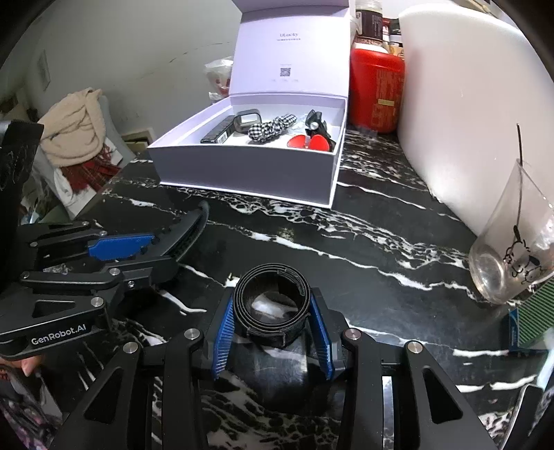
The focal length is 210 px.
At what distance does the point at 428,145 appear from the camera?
199 mm

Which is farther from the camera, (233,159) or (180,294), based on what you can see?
(233,159)

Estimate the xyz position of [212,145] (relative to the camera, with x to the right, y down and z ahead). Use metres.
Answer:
(-0.059, -0.088, 0.187)

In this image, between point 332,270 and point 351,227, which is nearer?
point 332,270

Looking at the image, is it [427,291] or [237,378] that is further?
[427,291]

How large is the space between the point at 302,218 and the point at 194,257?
103 millimetres

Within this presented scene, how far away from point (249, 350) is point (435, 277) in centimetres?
15.8

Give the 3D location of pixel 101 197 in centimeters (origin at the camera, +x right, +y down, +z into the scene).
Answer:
(-28.6, -6.4, 26.6)

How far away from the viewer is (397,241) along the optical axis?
168mm

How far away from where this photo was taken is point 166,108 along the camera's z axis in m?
0.665

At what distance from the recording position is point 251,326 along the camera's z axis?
9.5 centimetres

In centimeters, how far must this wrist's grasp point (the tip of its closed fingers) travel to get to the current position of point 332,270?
5.3

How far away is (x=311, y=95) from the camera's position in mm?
300

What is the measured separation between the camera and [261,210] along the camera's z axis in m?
0.205

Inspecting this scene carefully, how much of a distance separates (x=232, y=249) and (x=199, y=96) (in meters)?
0.682

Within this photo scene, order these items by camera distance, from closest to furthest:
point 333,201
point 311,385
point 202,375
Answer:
point 202,375, point 311,385, point 333,201

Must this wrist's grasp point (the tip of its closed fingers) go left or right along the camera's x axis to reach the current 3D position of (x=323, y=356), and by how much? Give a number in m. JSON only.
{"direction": "right", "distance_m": 0.019}

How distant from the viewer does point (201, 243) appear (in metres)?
0.184

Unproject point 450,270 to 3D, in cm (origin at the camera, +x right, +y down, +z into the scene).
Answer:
(15.9, 3.1, 14.1)

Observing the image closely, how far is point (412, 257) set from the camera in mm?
155

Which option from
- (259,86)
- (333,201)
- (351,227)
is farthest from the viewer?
(259,86)

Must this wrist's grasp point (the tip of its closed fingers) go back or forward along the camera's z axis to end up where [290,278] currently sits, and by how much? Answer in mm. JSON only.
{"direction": "back", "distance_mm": 18}

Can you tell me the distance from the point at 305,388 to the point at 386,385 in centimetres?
5.4

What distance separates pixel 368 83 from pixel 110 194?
454 millimetres

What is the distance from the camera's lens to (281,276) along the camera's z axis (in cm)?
11.3

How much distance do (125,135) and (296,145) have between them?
110.0 centimetres

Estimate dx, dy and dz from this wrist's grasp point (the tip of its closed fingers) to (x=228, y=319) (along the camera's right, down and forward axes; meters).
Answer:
(-0.022, 0.003, -0.036)
